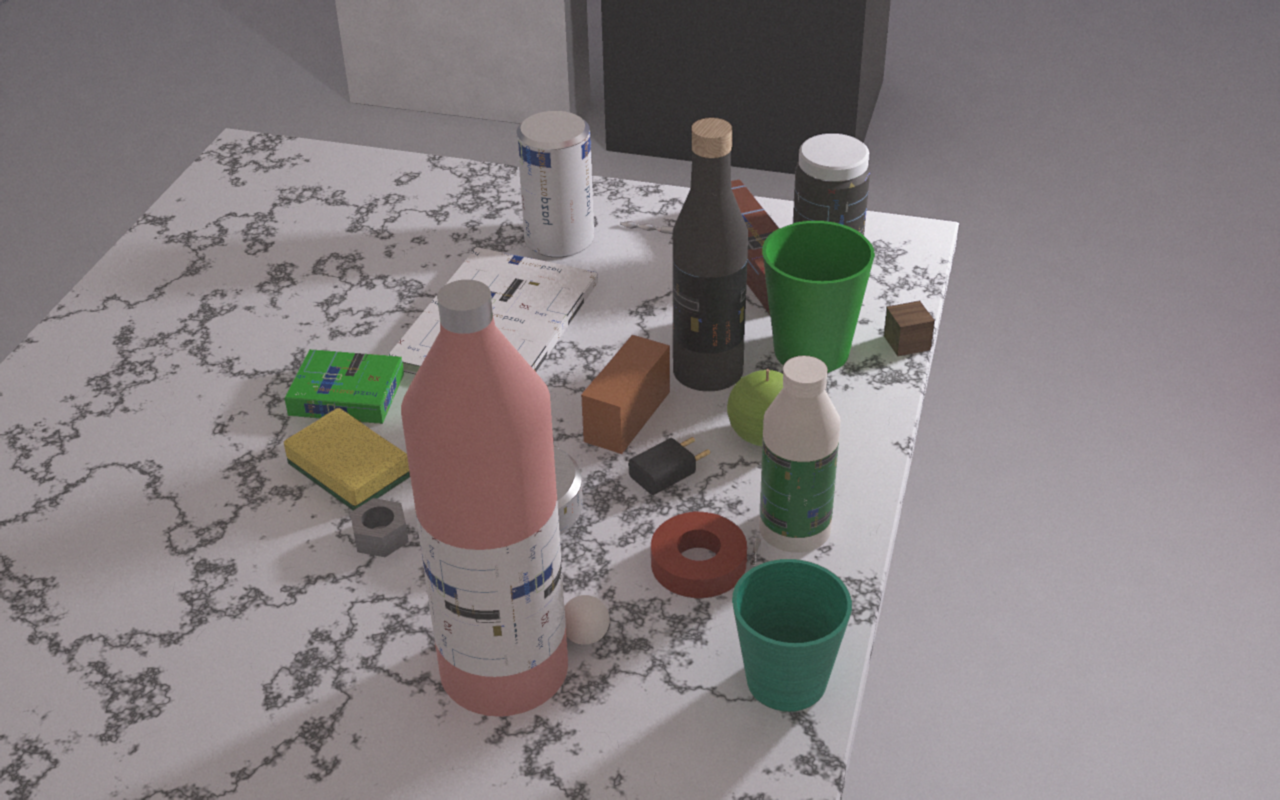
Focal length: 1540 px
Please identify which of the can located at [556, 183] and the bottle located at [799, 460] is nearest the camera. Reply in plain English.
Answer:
The bottle is nearer.
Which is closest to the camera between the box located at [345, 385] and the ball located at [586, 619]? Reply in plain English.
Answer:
The nearer one is the ball.
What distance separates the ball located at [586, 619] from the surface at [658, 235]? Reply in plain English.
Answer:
~0.52 m
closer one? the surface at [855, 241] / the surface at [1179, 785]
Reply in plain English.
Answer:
The surface at [855, 241] is closer.
